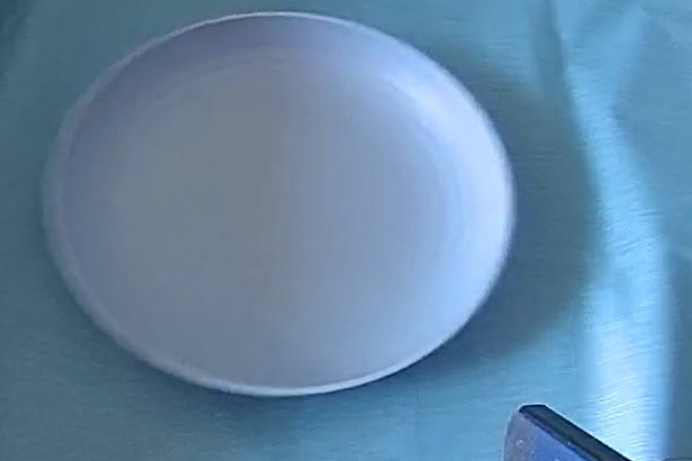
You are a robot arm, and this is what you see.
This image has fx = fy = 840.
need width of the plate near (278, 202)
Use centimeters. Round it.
20 cm
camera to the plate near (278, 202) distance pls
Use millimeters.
375 mm
